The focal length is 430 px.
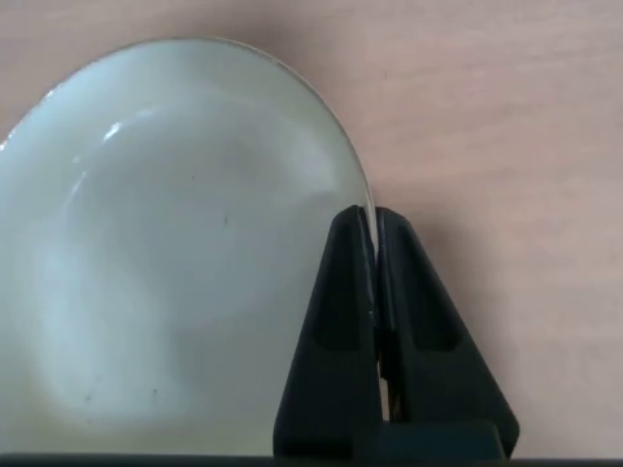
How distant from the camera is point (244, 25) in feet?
0.615

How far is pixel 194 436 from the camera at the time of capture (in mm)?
140

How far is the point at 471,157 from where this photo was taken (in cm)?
14.5

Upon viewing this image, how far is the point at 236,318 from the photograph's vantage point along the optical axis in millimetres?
145

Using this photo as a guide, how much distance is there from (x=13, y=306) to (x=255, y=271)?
8.4cm

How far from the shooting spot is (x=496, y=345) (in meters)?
0.125

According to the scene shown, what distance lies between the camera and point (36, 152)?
6.06 inches

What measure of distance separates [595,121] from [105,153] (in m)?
0.176

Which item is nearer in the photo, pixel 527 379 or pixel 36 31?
pixel 527 379

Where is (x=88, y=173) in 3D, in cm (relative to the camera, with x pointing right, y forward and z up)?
(-8.2, 15.9, 2.2)

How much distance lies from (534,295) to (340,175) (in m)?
0.072

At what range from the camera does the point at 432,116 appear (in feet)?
0.502

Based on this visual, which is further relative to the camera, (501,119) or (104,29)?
(104,29)

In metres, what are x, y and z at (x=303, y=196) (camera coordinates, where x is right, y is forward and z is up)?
(-0.003, 0.139, 0.012)

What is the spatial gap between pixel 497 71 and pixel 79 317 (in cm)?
17.7

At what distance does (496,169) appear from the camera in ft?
0.465

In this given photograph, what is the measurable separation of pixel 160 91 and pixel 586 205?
15.0 centimetres

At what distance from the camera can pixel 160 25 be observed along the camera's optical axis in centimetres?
19.9

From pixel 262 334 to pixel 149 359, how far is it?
41 millimetres

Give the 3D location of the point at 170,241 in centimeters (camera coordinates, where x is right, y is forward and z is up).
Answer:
(-5.0, 15.3, -0.3)
